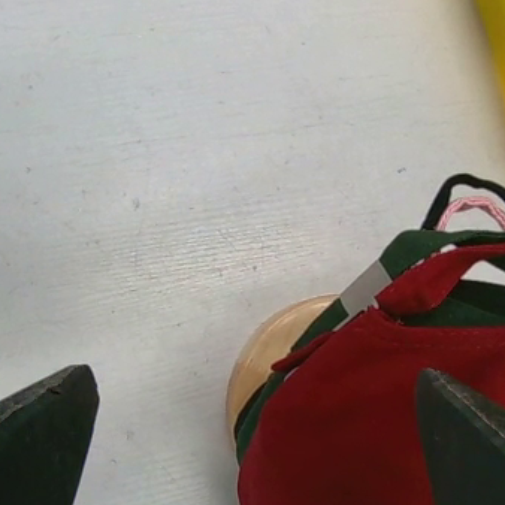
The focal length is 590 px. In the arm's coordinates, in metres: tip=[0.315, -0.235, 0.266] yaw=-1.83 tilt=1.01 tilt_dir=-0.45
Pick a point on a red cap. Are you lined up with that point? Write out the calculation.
Red cap: at (336, 501)
Spot straight below the gripper: (159, 376)
Error right in the image ~ 0.035 m
Error up in the image ~ -0.037 m
Image right, in the arm's axes = (cos(yaw), sin(yaw)) = (cos(-1.83), sin(-1.83)) = (-0.256, -0.967)
Image up, in the arm's axes = (-sin(yaw), cos(yaw)) = (0.967, -0.256)
Move = error right * image right + error up * image up = 0.035 * (-0.256, -0.967) + (-0.037) * (0.967, -0.256) = (-0.045, -0.024) m
Goal = tip + move = (0.315, -0.235) + (-0.045, -0.024) = (0.270, -0.259) m
Length of the move = sqrt((-0.045)**2 + (-0.024)**2) = 0.051 m
Lined up (within 0.02 m)? 0.051 >= 0.02, so no
